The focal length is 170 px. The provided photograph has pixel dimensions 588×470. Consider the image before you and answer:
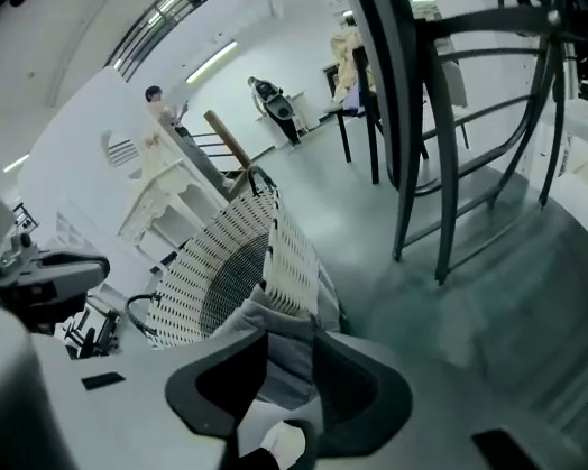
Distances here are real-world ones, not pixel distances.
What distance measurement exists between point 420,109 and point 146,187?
1.553m

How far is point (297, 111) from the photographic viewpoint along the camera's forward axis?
10.008ft

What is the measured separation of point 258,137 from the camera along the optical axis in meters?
3.644

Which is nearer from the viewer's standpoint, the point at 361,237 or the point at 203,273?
the point at 203,273

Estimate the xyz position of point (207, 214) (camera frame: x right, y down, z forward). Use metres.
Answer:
(-0.910, -0.220, 1.670)

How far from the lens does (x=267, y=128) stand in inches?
123.48

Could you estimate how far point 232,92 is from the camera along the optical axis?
117.44 inches

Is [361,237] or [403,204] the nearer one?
[403,204]

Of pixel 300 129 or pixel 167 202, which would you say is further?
pixel 300 129

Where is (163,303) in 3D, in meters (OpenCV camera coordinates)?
(-0.317, 0.161, 0.332)

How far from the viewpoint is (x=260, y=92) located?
2.095 meters

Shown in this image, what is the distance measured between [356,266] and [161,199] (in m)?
1.405

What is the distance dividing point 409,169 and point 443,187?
0.173 feet

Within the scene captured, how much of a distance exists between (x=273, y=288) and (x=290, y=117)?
2.850m

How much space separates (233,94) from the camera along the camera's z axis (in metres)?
3.016

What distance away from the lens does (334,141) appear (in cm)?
183.8

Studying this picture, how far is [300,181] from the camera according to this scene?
1.467m

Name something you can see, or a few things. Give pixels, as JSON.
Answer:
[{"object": "grey garment", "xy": [284, 340]}]
